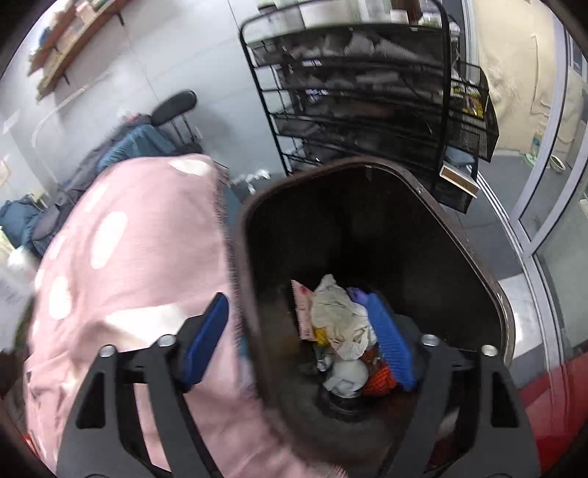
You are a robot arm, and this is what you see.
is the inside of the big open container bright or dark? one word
dark
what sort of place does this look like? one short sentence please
it looks like a room with a tiled floor and a black wire rack.
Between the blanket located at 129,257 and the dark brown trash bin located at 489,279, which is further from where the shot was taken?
The blanket.
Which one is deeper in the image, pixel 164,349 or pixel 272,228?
Pixel 272,228.
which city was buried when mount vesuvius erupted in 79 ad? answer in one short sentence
the roman city of pompeii was buried, along with nearby towns like herculaneum.
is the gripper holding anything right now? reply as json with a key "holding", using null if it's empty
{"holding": null}
